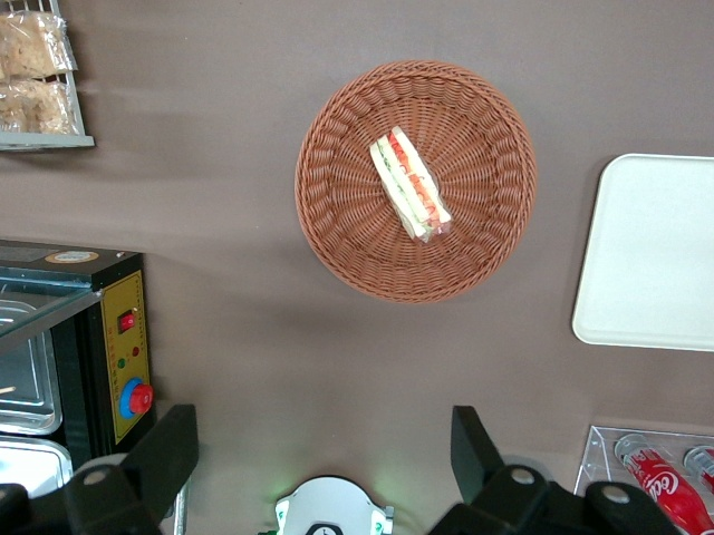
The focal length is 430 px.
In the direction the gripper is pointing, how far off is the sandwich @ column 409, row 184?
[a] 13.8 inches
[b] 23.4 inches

a

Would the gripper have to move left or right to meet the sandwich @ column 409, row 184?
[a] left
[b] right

b

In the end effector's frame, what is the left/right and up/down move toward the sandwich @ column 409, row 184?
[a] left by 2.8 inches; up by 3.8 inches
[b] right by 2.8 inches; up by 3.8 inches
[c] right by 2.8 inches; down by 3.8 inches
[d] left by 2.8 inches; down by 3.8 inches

b

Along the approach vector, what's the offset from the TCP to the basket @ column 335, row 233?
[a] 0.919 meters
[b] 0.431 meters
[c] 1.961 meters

b

